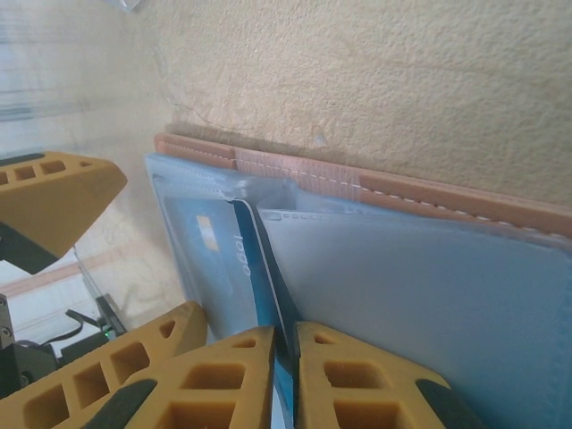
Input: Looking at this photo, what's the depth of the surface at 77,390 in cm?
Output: 10.1 cm
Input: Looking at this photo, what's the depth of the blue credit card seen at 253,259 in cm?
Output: 9.4 cm
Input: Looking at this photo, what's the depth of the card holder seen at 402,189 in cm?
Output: 6.4 cm
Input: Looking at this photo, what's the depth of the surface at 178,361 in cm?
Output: 7.0 cm
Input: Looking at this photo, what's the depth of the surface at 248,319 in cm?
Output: 10.5 cm
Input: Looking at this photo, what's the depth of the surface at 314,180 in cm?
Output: 8.2 cm
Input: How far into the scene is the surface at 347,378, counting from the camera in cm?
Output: 7.3 cm
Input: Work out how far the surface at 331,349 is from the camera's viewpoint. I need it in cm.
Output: 7.5 cm
